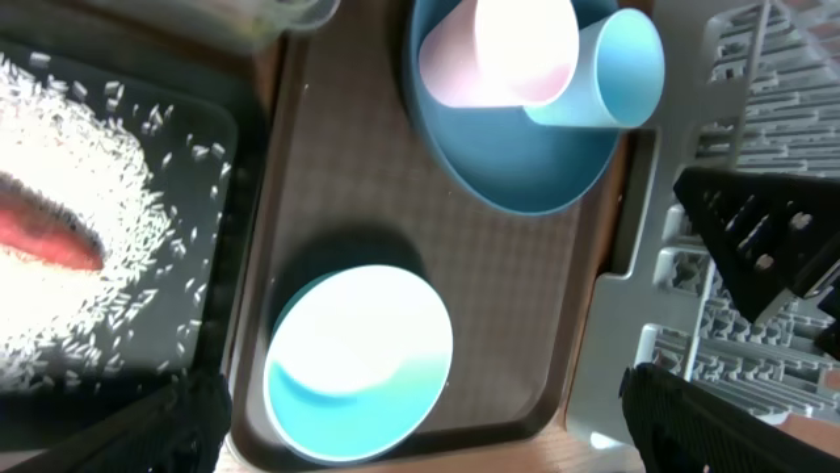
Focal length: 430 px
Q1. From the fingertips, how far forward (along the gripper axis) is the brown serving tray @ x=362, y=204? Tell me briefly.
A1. 0.199 m ahead.

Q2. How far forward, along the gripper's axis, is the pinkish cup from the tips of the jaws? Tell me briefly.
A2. That'd be 0.178 m.

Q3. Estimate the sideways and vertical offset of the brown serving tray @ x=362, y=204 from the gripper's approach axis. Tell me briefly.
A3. You'd move 0.040 m to the left and 0.035 m down.

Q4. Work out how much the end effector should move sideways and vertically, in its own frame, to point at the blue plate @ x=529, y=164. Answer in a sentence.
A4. It's 0.087 m to the right and 0.028 m down in the gripper's frame.

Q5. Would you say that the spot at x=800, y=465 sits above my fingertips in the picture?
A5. No.

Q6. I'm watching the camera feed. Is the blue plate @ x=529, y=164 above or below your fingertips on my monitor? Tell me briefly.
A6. The blue plate @ x=529, y=164 appears above the fingertips in the 2D image.

